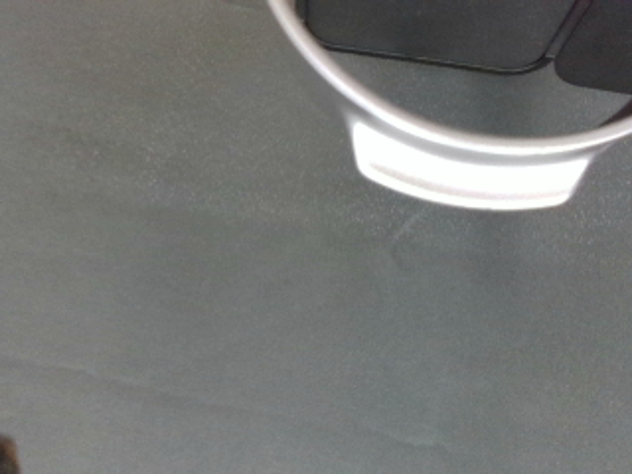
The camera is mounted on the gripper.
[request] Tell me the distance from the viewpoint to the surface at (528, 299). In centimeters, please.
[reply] 35.5 cm
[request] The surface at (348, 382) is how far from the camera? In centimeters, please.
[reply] 32.8 cm
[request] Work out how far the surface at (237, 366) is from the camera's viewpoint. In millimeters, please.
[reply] 330 mm
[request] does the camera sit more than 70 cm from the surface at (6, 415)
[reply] no
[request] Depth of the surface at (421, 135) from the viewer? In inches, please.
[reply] 5.1 in
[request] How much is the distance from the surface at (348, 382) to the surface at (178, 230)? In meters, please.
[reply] 0.134 m
